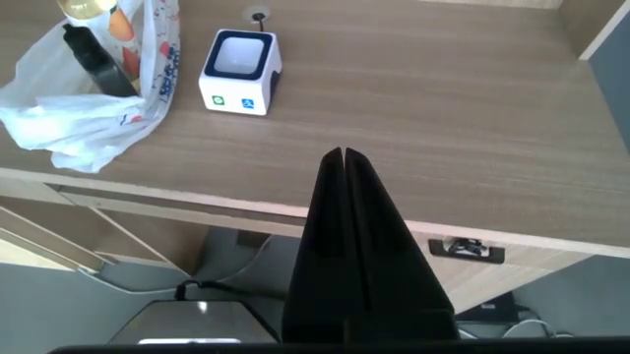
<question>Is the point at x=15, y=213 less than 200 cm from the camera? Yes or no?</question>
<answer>yes</answer>
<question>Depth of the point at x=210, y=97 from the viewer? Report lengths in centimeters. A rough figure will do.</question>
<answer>about 47 cm</answer>
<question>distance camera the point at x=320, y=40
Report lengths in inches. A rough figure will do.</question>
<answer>about 23 in</answer>
